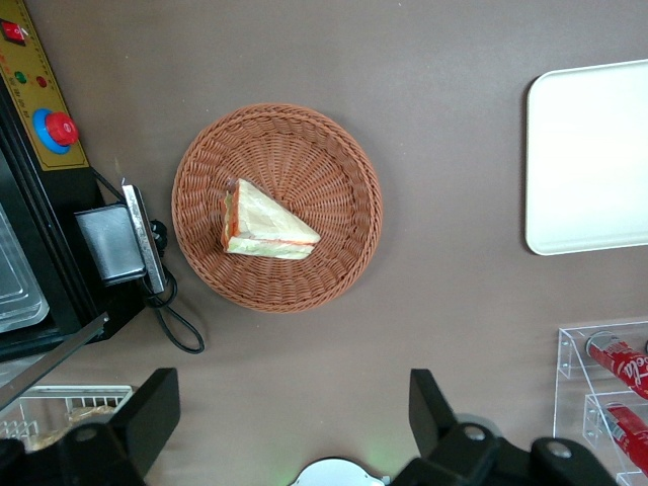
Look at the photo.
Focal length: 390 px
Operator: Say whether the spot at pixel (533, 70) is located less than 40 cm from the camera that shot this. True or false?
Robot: False
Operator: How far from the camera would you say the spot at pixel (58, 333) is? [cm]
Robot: About 51.9 cm
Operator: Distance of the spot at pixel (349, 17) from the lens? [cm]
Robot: About 52.8 cm
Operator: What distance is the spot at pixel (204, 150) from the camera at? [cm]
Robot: About 53.2 cm
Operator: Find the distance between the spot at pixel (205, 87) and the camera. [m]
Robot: About 0.553 m
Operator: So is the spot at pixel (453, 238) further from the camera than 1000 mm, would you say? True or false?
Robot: False
